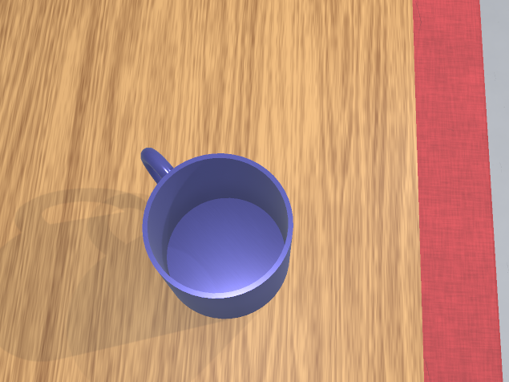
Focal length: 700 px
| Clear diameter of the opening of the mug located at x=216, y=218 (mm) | 83 mm |
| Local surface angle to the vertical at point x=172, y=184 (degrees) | 0° |
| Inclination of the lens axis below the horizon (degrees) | 71° |
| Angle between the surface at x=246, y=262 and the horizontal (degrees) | 0° |
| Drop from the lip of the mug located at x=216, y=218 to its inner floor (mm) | 75 mm |
